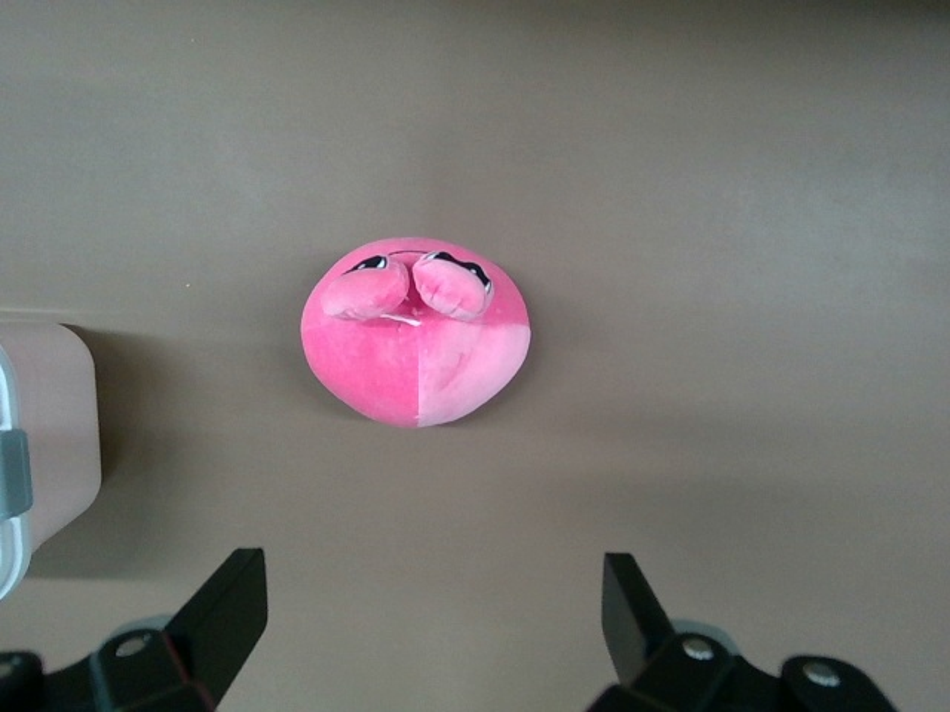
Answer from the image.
Relative to where the hand is now, is the lid seen at column 15, row 456 left or right? Answer: left
wrist view, fingers at the toy seen at column 417, row 333, up or down? Answer: up
How far away does the lid seen at column 15, row 456 sit from the point where this was shot? Answer in m. Leave out the unit. Answer: 0.379
is the toy seen at column 417, row 333 on the gripper's right side Answer: No
